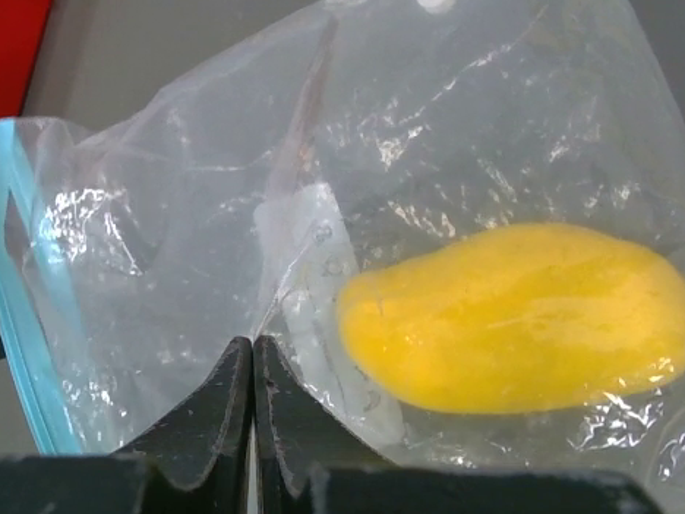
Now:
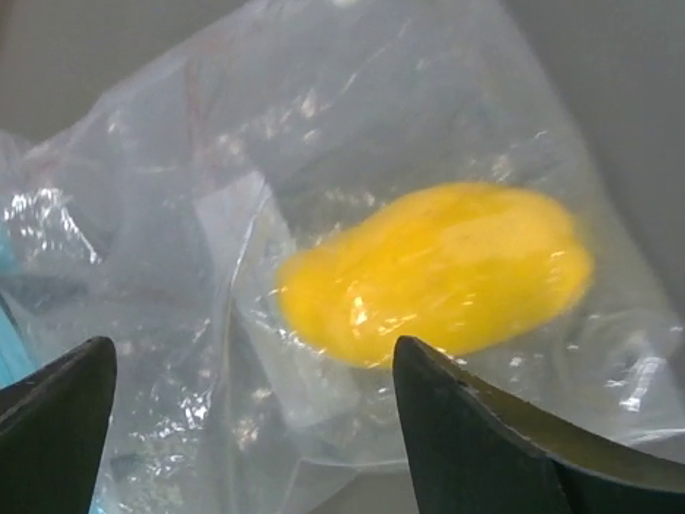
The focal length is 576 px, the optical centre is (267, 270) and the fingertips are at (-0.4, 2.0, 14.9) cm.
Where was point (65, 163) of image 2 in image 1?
[119, 154]
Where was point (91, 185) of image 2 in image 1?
[145, 179]
